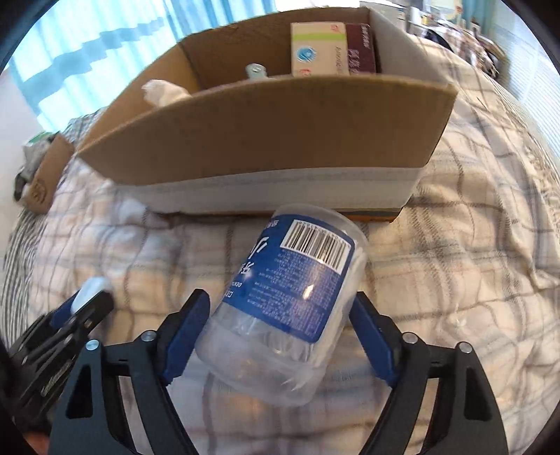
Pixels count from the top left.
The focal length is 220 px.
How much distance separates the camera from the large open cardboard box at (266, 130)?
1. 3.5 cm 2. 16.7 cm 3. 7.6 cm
3
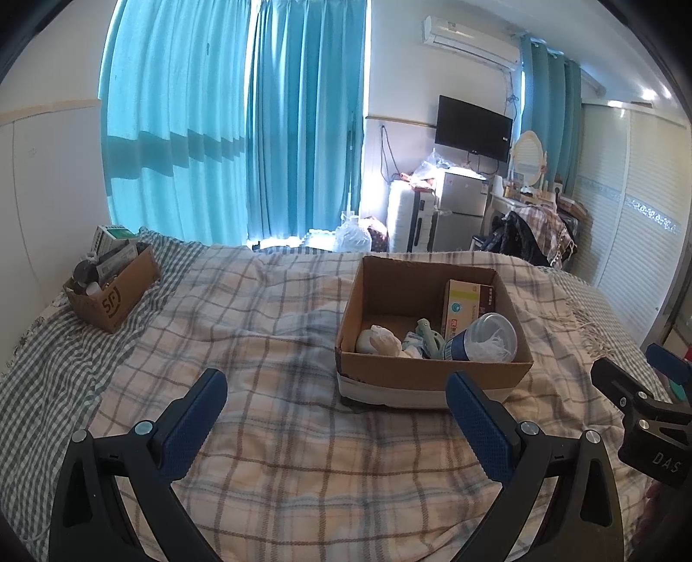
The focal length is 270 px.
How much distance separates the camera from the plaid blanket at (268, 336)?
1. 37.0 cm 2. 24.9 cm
1
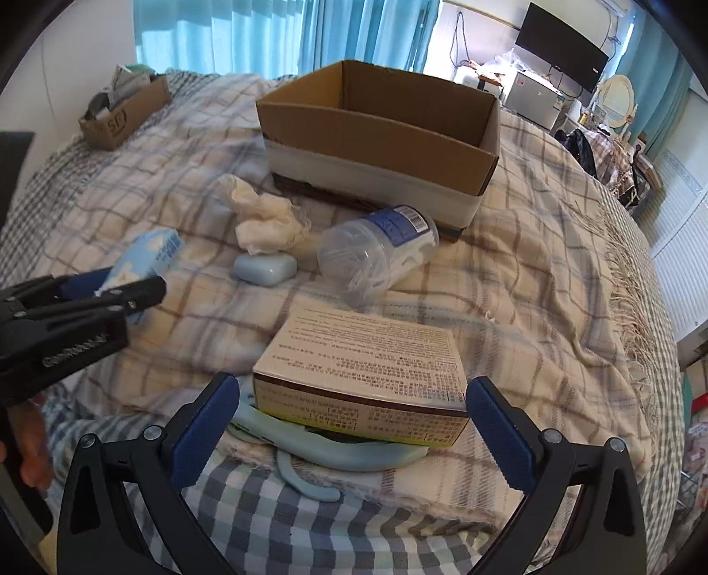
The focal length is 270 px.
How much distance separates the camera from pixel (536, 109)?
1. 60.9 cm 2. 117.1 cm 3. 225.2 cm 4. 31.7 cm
2
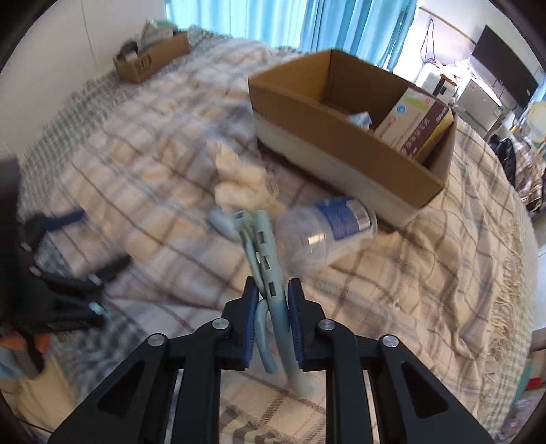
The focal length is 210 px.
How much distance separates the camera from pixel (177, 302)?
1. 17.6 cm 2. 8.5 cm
1
